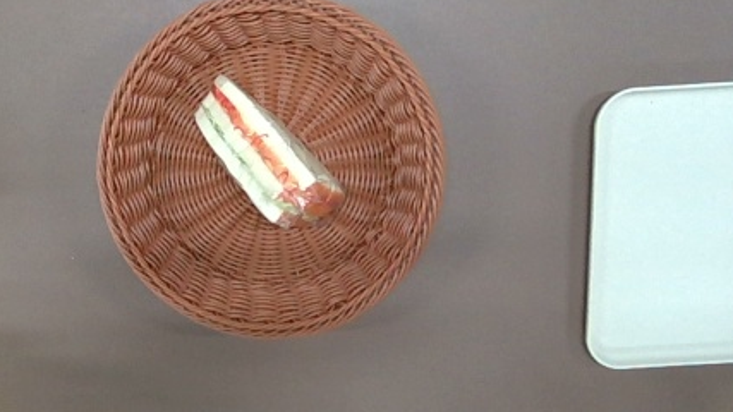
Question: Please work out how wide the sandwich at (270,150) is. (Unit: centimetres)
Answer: roughly 5.5 centimetres

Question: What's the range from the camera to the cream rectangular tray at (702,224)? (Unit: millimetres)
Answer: I'd say 615 millimetres.

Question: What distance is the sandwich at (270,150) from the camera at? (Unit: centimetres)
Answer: I'd estimate 51.2 centimetres.

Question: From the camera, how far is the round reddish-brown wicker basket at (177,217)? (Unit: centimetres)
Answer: It's about 61.9 centimetres away.

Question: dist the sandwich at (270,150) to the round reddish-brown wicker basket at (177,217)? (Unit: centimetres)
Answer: My estimate is 14.5 centimetres.

